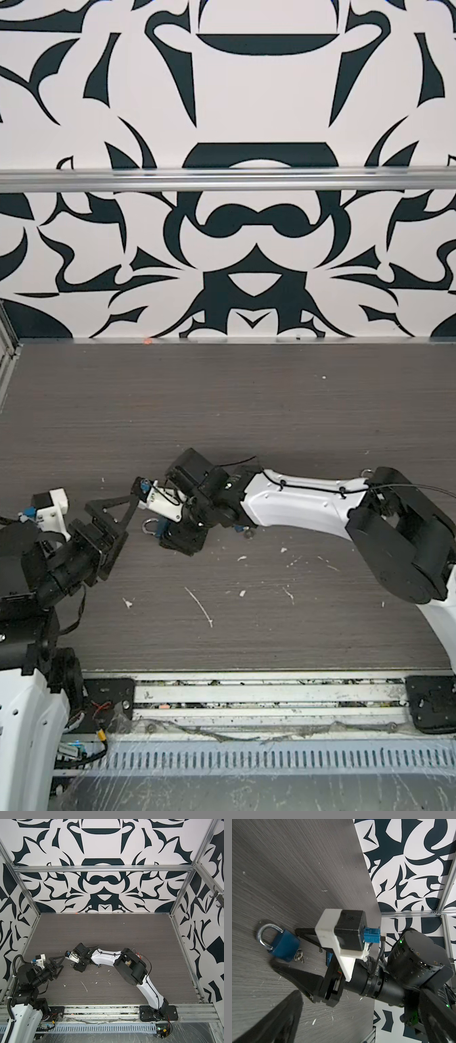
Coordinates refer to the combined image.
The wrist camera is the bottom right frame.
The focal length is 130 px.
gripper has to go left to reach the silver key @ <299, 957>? yes
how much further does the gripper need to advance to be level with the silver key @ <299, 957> Around 4.7 in forward.
